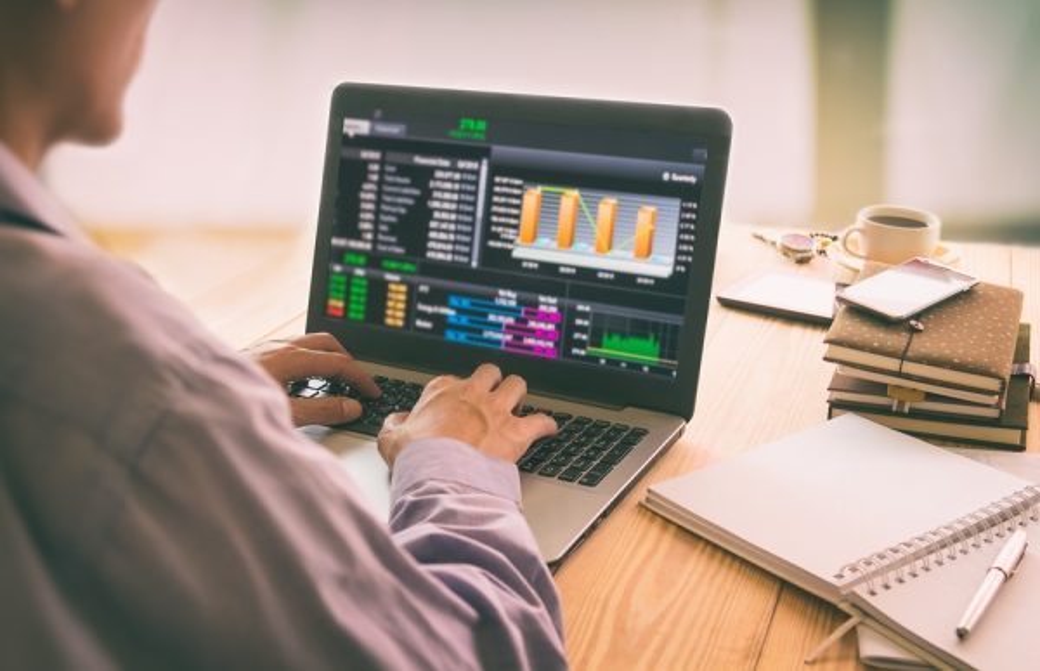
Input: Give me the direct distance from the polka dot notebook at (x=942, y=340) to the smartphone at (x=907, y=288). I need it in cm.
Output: 9.6
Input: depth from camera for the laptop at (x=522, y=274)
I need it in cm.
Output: 128.4
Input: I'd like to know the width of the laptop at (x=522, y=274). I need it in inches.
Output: 16.1
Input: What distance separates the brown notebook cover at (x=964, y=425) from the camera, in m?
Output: 1.227
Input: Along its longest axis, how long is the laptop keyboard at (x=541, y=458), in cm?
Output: 26.9
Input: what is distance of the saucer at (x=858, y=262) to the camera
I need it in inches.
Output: 63.0
